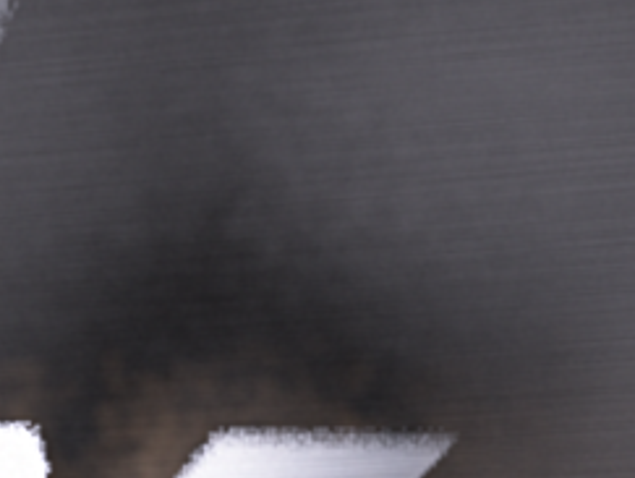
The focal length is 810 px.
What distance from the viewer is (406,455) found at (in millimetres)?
126

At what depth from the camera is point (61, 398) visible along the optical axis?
11.8 centimetres

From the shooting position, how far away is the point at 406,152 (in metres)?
0.115

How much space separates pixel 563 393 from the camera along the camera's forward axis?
0.412 feet

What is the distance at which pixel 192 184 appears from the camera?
113 millimetres

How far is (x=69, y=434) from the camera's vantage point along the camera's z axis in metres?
0.120

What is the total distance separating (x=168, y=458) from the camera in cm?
12.2
